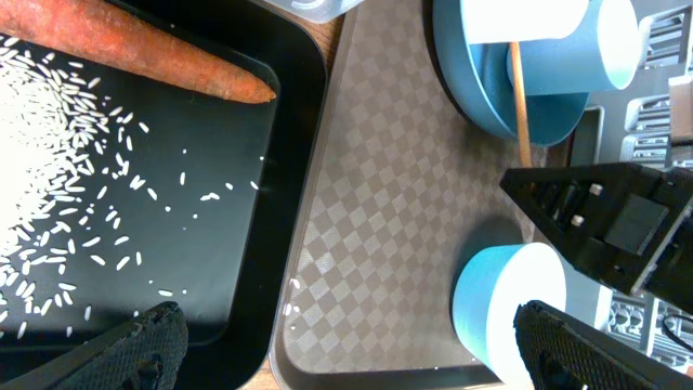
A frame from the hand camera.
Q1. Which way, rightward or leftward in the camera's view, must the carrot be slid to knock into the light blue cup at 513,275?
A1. rightward

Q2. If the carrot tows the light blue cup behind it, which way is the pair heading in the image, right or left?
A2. left

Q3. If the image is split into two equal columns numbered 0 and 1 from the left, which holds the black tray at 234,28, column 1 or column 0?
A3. column 0

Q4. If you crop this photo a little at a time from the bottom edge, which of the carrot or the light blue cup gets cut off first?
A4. the light blue cup

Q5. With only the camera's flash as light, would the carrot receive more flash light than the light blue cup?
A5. yes

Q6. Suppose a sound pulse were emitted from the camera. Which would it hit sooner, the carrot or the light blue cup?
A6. the carrot

